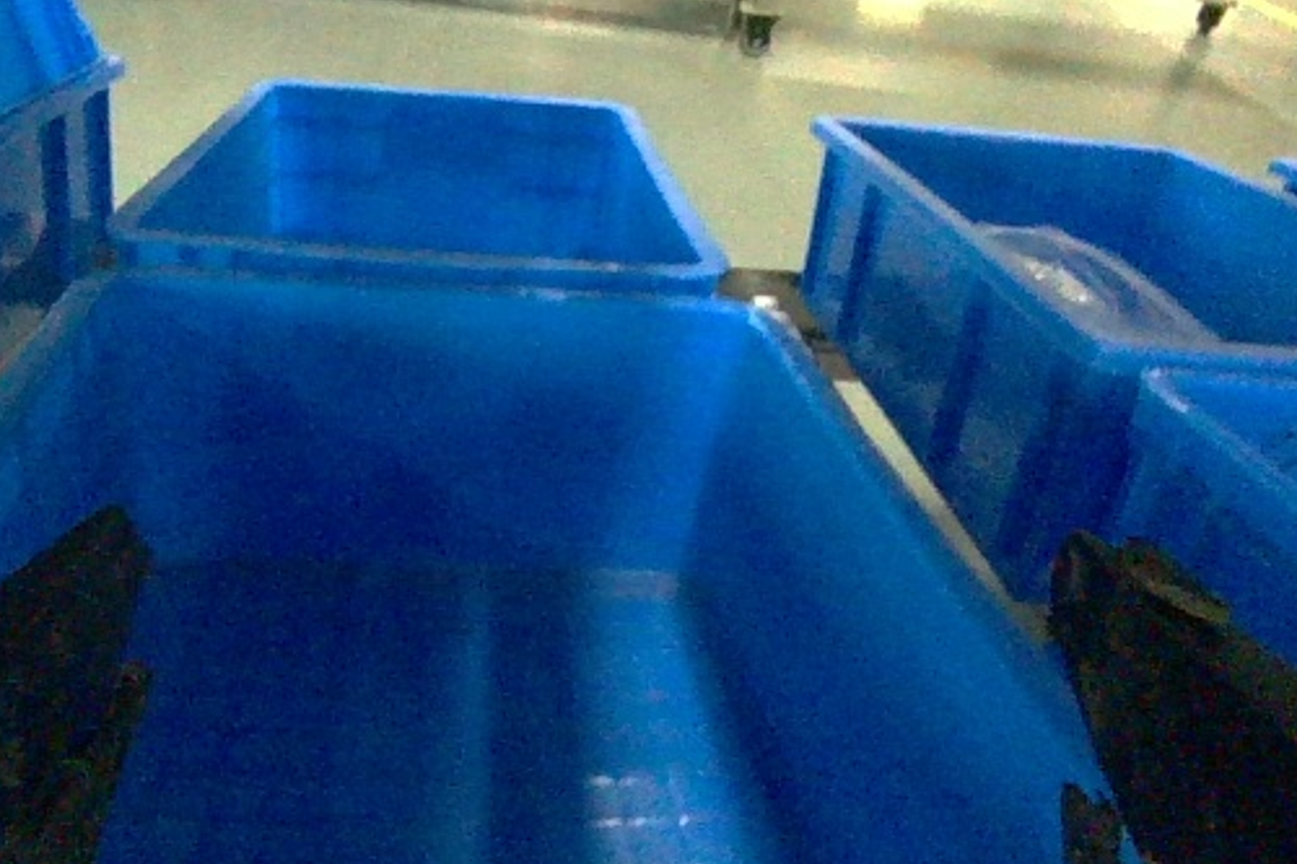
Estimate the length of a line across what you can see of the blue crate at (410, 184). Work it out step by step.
Physical size ≈ 31.4 cm
Endpoints: (168, 170), (685, 200)
Size in the image = √((685 - 168)² + (200 - 170)²) = 518 px
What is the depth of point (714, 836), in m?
0.410
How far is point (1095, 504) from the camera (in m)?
0.511
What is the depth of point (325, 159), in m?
0.900
